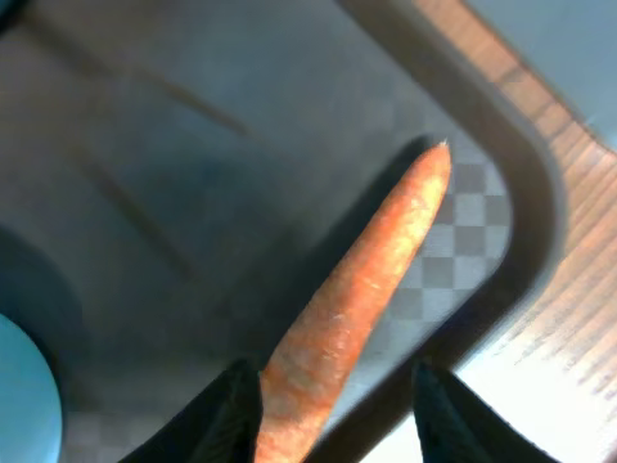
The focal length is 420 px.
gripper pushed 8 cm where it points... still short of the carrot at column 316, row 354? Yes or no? No.
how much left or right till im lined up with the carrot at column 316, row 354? Left 0.4 cm.
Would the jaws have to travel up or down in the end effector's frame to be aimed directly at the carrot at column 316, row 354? Down.
